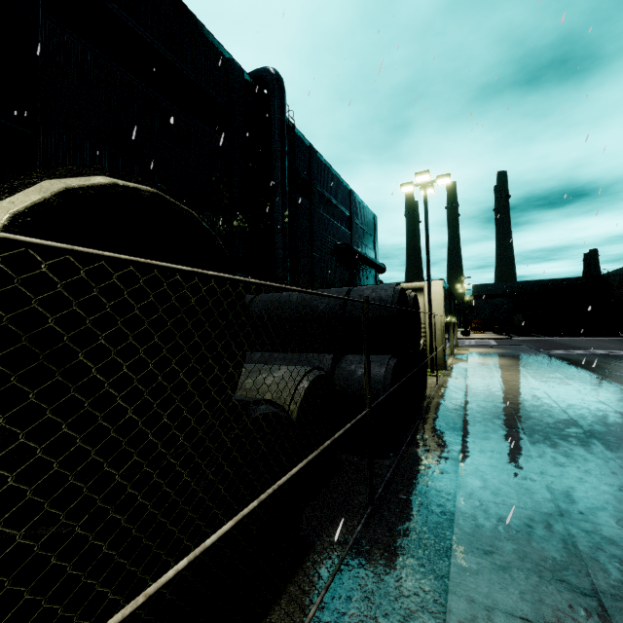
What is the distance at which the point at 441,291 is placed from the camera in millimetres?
17344

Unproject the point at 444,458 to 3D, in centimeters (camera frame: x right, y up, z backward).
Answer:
(268, -295, -628)

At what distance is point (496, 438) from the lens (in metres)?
6.78

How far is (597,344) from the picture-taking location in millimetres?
34031

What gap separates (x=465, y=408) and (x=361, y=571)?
7.01 m

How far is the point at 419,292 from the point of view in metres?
18.1

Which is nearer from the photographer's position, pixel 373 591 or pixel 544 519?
pixel 373 591

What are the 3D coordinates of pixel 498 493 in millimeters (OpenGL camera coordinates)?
(2787, -2700, -4633)

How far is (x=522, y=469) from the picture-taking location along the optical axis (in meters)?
5.34

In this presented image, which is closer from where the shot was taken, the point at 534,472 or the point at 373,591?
the point at 373,591

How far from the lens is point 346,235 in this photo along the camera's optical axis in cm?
2748

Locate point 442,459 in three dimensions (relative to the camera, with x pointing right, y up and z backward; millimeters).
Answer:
(2601, -2949, -6188)

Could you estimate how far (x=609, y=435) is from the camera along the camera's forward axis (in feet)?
22.3

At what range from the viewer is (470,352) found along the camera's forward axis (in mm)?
25188

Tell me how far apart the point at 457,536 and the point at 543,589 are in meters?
0.89

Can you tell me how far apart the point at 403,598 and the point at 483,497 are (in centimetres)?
212

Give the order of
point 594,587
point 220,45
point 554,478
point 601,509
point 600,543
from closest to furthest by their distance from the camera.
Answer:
point 594,587 < point 600,543 < point 601,509 < point 554,478 < point 220,45

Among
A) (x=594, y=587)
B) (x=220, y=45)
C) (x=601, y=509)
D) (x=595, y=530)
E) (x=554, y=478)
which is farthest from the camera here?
(x=220, y=45)

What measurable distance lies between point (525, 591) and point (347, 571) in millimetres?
1711

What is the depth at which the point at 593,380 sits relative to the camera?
12.9m

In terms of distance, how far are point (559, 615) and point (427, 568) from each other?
1.17 metres

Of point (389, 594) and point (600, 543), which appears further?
point (600, 543)

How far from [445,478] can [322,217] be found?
20.4 metres
